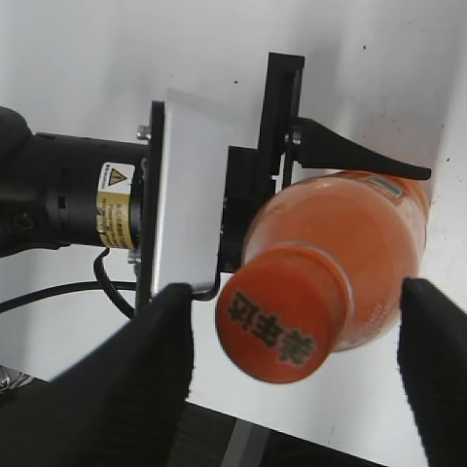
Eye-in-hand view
[request] Quick one: lateral offset from the jaws to the cap at [278, 328]?
[reply] 4 millimeters to the left
[request] Estimate the camera's range to the cap at [278, 328].
[reply] 107 millimeters
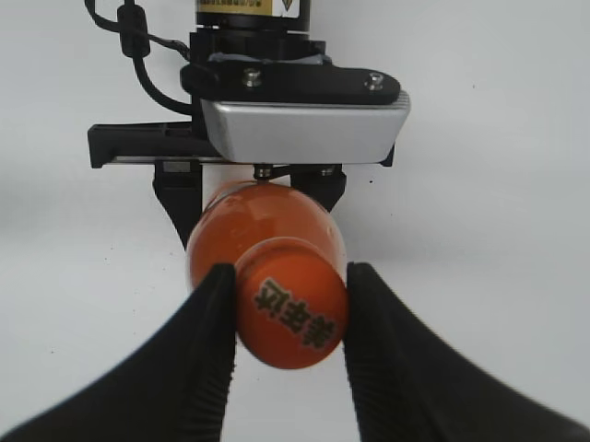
[request] Estimate the camera's range to the orange cap at [290, 316].
[reply] 107 millimeters
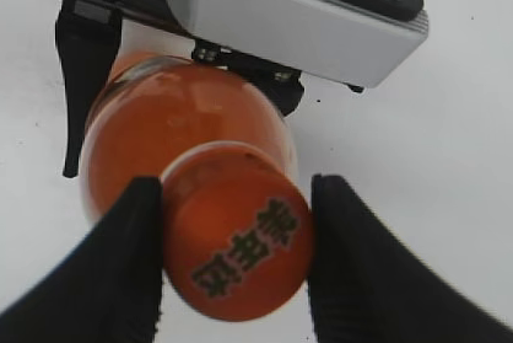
[request] Estimate the camera's range to the cap at [238, 236].
[reply] 109 millimeters
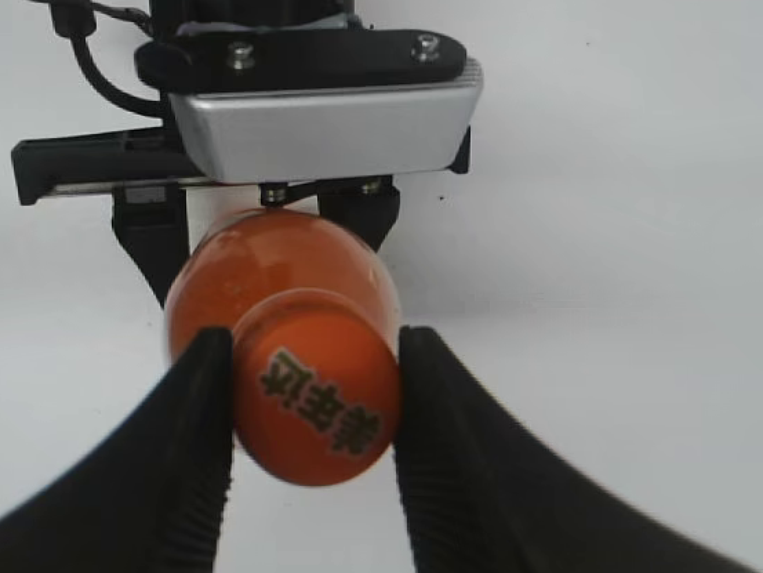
[request] Estimate the camera's range to the cap at [315, 406].
[reply] 108 millimeters
